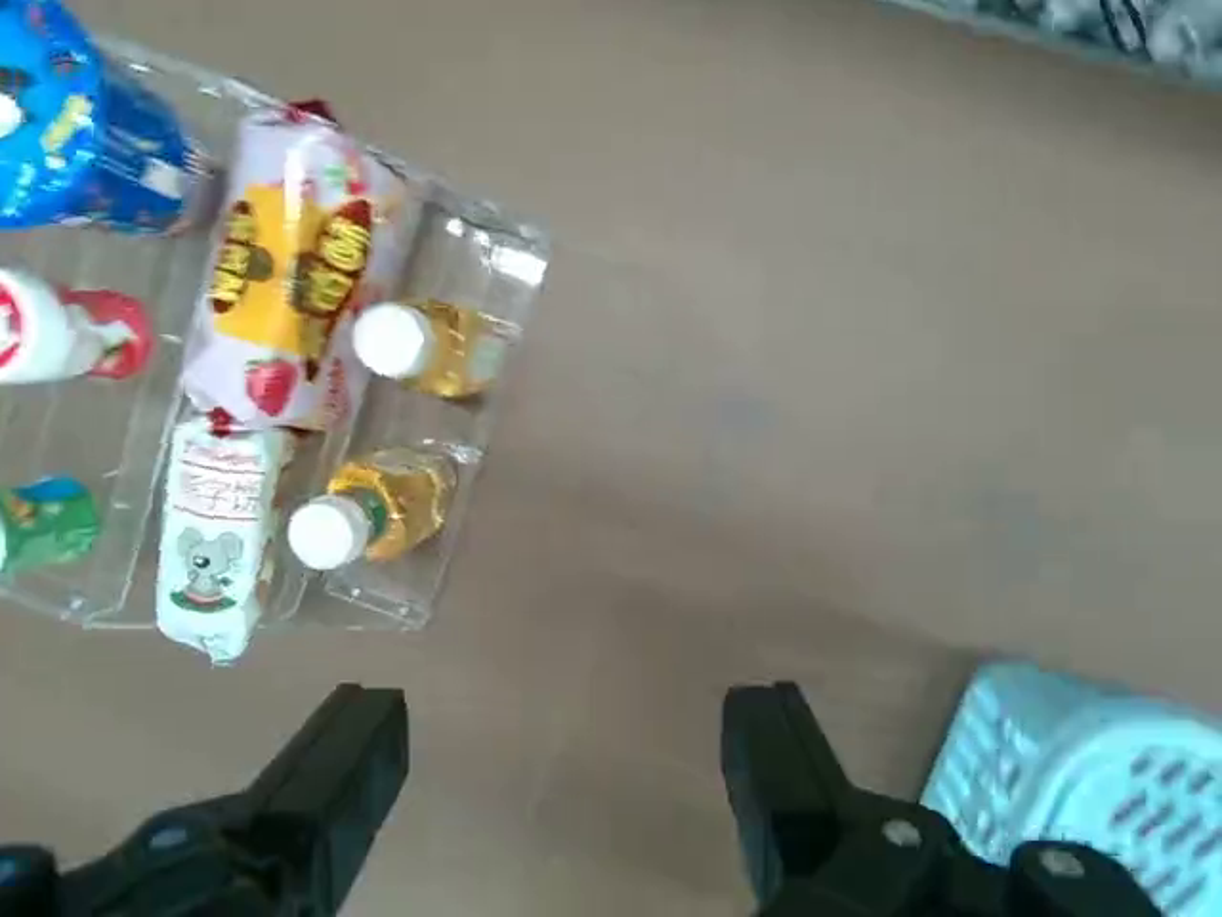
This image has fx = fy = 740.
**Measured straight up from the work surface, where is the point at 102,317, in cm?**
approx. 18 centimeters

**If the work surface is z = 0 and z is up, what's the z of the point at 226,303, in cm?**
approx. 18 centimeters

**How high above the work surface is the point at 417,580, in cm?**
approx. 0 centimeters

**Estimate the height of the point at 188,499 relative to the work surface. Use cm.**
approx. 17 centimeters

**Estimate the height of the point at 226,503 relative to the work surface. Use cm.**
approx. 17 centimeters

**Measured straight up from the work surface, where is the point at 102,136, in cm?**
approx. 25 centimeters

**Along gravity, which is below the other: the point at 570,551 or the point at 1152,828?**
the point at 570,551

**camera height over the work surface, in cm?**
approx. 56 centimeters

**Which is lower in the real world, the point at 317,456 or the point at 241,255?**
the point at 317,456

